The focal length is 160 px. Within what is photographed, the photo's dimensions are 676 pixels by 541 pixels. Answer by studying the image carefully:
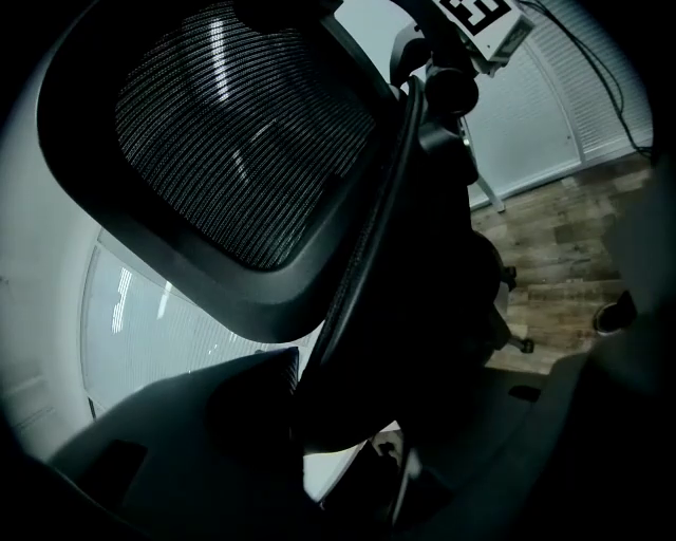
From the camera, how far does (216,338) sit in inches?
27.18

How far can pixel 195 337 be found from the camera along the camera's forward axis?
0.653 meters
